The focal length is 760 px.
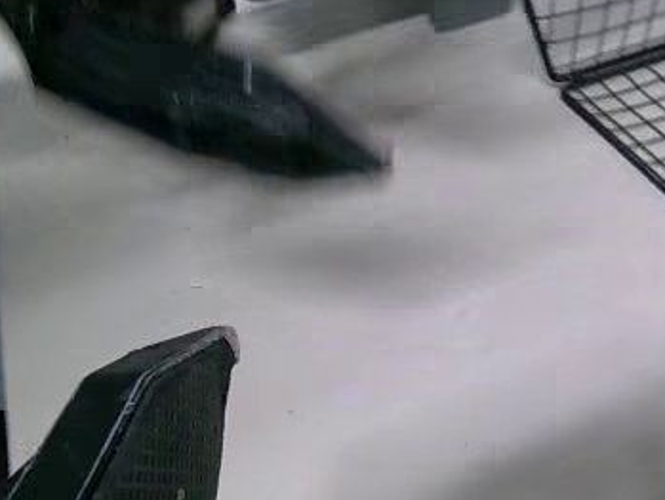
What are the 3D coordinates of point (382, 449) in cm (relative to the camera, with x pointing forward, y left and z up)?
(19.8, -1.3, -5.3)

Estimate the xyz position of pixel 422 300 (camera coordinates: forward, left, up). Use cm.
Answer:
(23.7, -2.8, -1.6)

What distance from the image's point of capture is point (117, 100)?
14.5cm

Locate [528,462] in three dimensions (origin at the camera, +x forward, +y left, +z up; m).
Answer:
(0.187, -0.050, -0.055)

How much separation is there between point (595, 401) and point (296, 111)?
12.0 centimetres

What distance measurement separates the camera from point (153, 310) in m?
0.256

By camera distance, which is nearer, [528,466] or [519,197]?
[528,466]

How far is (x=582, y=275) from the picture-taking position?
0.235 meters

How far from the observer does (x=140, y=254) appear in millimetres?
280

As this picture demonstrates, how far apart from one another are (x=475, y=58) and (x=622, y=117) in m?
0.077

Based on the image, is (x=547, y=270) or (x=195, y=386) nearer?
(x=195, y=386)

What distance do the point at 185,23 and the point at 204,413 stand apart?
0.121 m

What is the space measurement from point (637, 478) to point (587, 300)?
0.064 metres

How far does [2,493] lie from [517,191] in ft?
0.758

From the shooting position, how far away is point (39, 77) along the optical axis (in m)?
0.152

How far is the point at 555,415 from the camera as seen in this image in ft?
0.646

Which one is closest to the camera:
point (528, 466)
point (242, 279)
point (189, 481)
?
point (189, 481)

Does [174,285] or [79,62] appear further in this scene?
[174,285]

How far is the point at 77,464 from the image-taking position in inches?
2.61

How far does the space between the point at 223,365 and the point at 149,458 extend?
0.027 metres

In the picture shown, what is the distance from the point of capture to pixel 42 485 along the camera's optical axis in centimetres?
6.5

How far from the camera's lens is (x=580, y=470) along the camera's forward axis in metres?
0.182

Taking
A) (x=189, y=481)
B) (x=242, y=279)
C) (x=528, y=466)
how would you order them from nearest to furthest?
(x=189, y=481) < (x=528, y=466) < (x=242, y=279)
